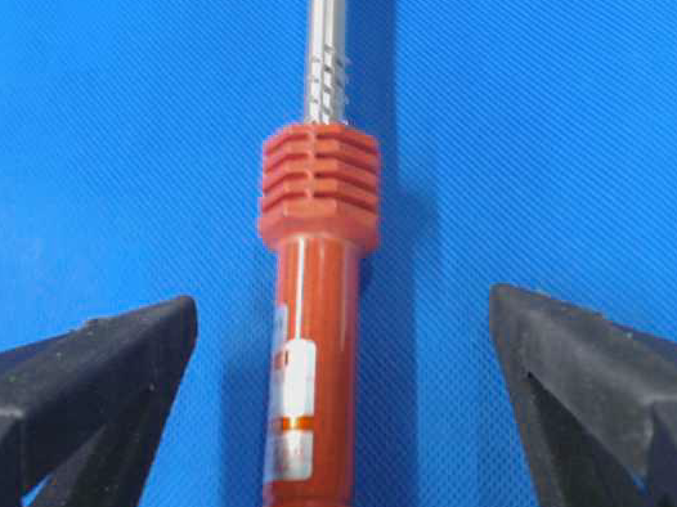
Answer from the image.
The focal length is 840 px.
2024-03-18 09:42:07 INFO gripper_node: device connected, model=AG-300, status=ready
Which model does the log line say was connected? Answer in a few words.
Model AG-300
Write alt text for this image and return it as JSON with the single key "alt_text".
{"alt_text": "A red-handled tool with a silver shaft on a blue surface, seen between two black gripper fingers"}
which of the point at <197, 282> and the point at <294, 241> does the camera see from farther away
The point at <197, 282>
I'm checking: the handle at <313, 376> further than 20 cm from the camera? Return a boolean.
False
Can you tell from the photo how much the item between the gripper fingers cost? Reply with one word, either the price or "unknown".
Unknown
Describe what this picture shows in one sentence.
A tool with a reddish-orange ridged handle and a metal shaft lies on a blue textured surface, with two dark gripper fingers on either side of it.
